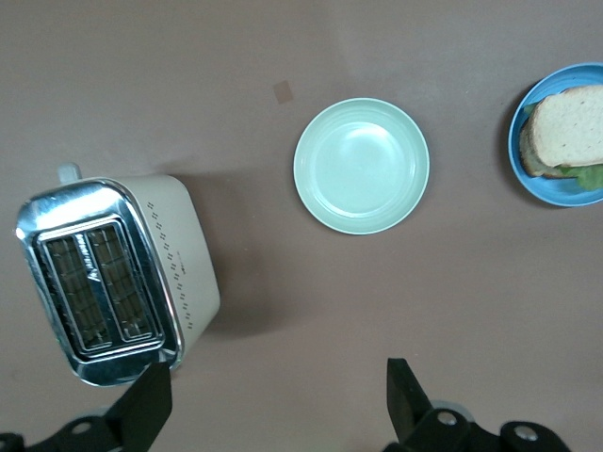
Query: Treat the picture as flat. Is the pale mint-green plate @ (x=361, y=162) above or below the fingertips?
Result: above
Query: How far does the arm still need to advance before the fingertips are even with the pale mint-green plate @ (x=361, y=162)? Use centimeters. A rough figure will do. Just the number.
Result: 40
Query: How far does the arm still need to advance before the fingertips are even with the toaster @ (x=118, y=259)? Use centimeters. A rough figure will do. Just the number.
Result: 28
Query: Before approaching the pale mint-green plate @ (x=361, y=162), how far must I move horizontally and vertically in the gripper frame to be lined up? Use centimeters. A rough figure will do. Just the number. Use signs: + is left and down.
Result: [-10, -13]
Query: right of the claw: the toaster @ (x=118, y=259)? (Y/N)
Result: N
